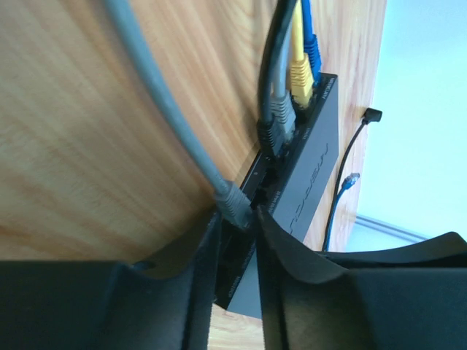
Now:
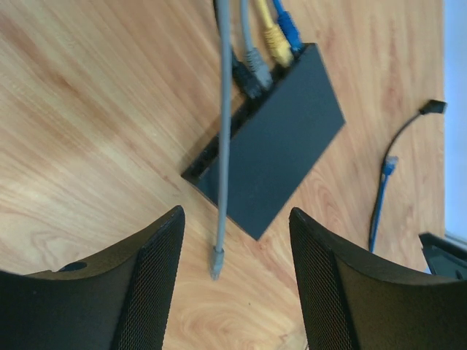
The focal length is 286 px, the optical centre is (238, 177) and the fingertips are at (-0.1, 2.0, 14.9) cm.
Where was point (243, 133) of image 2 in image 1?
[274, 215]
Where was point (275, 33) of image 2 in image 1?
[305, 67]
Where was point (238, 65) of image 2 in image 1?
[272, 120]
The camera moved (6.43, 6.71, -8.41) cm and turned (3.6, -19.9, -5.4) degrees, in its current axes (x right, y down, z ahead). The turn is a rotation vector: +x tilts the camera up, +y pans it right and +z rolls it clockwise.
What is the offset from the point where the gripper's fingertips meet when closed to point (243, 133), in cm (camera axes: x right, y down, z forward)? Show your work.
Match in image 1: (274, 215)
Lens distortion: small
Corrected for the turn = (274, 215) rotated by (-3.6, 19.9, 5.4) degrees = (380, 248)
Shift in x = 380 - 243 = 137 px
Pixels from centre = 380 - 238 = 142 px
Depth = (focal length × move right - pixels from centre × move ahead) / shift = (286 × 6.43 - 142 × (-8.41)) / 137 = (1838.98 - (-1194.22)) / 137 = 3033.2 / 137 = 22.1 cm
Right of the camera = (x - centre x) × depth / focal length = (243 - 238) × 22.1 / 286 = 0.4 cm
Down from the camera = (y - centre y) × depth / focal length = (133 - 177) × 22.1 / 286 = -3.4 cm
Offset = (right, down, depth) - fingertips = (0.4, -3.4, 22.1) - (-0.1, 2.0, 14.9) = (0.5, -5.4, 7.2) cm
Between the fingers? no
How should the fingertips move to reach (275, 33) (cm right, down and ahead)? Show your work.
Match in image 1: (305, 67)
Lens distortion: small
Corrected for the turn = (305, 67) rotated by (-3.6, 19.9, 5.4) degrees = (433, 84)
Shift in x = 433 - 275 = 158 px
Pixels from centre = 433 - 238 = 195 px
Depth = (focal length × move right - pixels from centre × move ahead) / shift = (286 × 6.43 - 195 × (-8.41)) / 158 = (1838.98 - (-1639.95)) / 158 = 3478.93 / 158 = 22.0 cm
Right of the camera = (x - centre x) × depth / focal length = (275 - 238) × 22.0 / 286 = 2.8 cm
Down from the camera = (y - centre y) × depth / focal length = (33 - 177) × 22.0 / 286 = -11.1 cm
Offset = (right, down, depth) - fingertips = (2.8, -11.1, 22.0) - (-0.1, 2.0, 14.9) = (2.9, -13.1, 7.1) cm
Between the fingers? no
